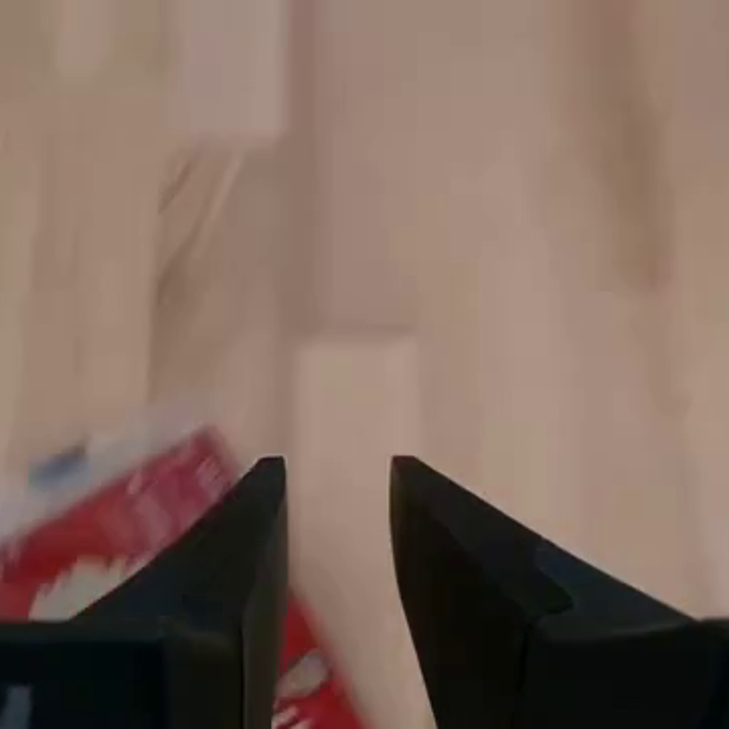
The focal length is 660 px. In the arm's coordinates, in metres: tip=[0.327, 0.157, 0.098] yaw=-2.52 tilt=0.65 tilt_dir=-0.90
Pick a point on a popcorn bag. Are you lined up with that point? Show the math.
Popcorn bag: at (15, 563)
Where the gripper would land if lowered vertically: (329, 522)
Error right in the picture ~ -0.097 m
Error up in the picture ~ -0.015 m
Picture right, in the arm's axes = (cos(yaw), sin(yaw)) = (cos(-2.52), sin(-2.52)) = (-0.813, -0.582)
Picture up, in the arm's axes = (-sin(yaw), cos(yaw)) = (0.582, -0.813)
Move = error right * picture right + error up * picture up = -0.097 * (-0.813, -0.582) + (-0.015) * (0.582, -0.813) = (0.070, 0.069) m
Target = tip + move = (0.327, 0.157) + (0.070, 0.069) = (0.397, 0.226) m
Length of the move = sqrt(0.070**2 + 0.069**2) = 0.098 m
Lined up (within 0.02 m)? 0.098 >= 0.02, so no
